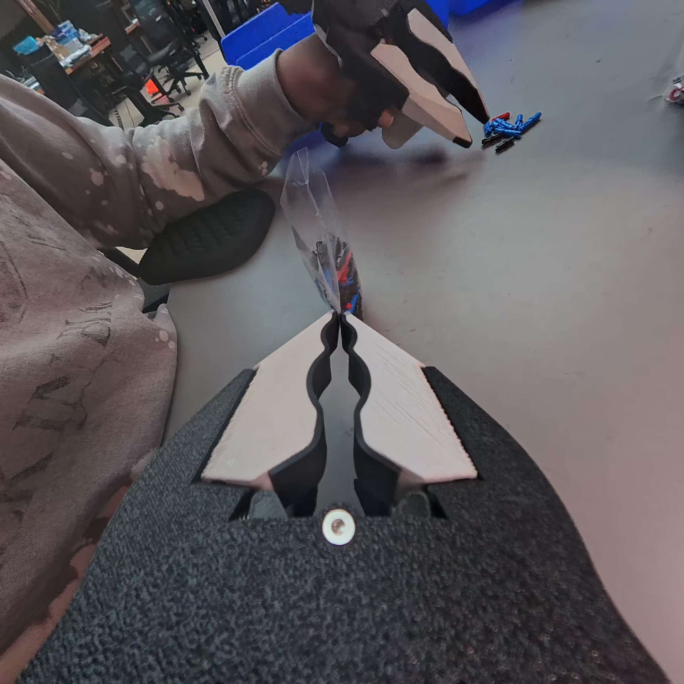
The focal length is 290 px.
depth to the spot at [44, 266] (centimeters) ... 21.6
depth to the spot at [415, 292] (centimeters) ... 21.0
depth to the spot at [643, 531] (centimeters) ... 11.2
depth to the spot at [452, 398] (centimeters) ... 8.6
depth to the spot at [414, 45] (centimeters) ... 23.4
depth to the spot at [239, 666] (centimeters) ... 3.8
